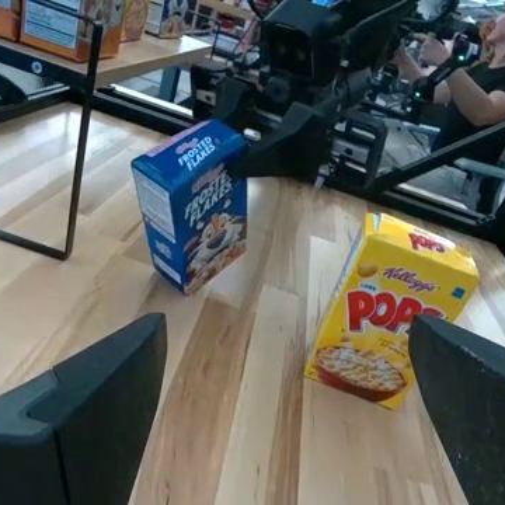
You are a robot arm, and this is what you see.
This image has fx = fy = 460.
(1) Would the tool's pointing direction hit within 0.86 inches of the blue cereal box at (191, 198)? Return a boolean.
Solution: false
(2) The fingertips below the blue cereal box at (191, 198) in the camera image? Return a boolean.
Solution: True.
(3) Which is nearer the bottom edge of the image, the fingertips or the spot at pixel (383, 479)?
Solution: The spot at pixel (383, 479) is closer to the bottom edge than the fingertips.
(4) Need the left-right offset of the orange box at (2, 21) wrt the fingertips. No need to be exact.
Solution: Estimate: 18 centimetres to the left.
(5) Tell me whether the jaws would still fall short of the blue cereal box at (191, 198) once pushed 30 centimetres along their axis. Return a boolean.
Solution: false
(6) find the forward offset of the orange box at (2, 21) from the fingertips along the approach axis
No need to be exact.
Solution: Something like 24 centimetres.
